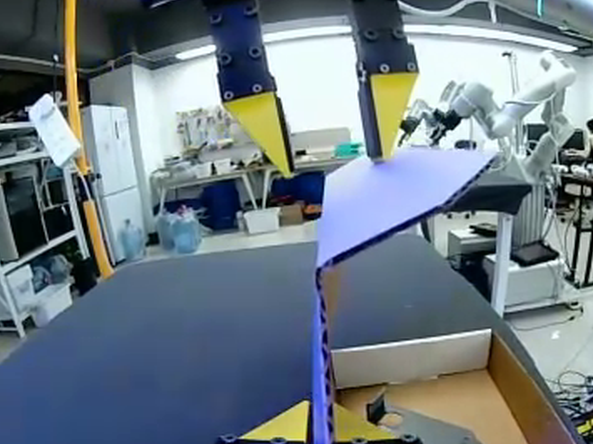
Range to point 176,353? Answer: 357 mm
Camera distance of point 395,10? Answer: 131 mm
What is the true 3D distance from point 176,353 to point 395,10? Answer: 372 mm
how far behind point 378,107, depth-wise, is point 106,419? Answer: 115 mm
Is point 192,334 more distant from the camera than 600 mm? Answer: No
